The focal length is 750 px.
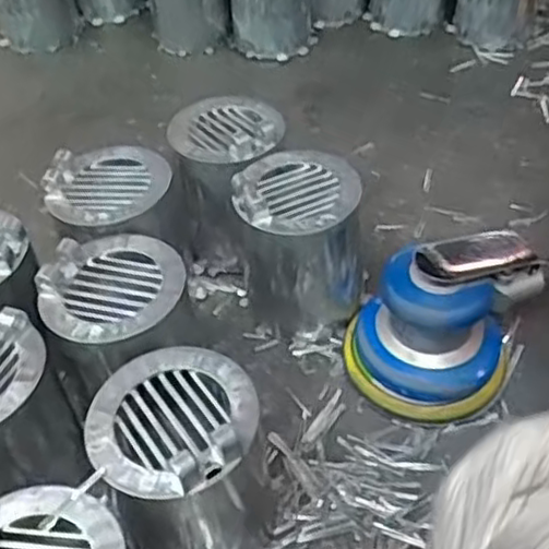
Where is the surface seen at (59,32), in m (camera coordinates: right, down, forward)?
(-0.258, -0.291, 0.893)

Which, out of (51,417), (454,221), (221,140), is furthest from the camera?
(454,221)

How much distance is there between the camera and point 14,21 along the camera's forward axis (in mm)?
883

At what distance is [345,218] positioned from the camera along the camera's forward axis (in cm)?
48.6

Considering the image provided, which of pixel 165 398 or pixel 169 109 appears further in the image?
pixel 169 109

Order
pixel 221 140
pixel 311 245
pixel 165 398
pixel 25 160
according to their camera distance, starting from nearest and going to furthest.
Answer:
pixel 165 398 < pixel 311 245 < pixel 221 140 < pixel 25 160

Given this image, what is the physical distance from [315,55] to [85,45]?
0.284 meters

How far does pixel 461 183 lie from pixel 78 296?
0.366m

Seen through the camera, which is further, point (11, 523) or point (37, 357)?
point (37, 357)

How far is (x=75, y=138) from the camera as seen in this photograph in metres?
0.790

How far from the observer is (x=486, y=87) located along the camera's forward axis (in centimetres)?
79.6

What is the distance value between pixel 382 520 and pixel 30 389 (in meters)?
0.221

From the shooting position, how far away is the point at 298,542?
45.3 cm

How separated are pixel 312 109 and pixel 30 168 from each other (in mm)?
290

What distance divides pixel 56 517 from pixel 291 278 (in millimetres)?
221

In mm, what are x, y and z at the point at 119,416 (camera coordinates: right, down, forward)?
(-81, 74, 397)

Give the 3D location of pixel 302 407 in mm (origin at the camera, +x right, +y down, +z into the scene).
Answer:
(20, 91, 520)

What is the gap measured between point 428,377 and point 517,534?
327 mm

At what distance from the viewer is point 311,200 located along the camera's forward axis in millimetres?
506

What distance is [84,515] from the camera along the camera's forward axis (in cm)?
35.6

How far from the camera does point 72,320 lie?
1.451 ft

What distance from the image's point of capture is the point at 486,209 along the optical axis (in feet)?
2.118

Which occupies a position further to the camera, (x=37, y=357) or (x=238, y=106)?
(x=238, y=106)
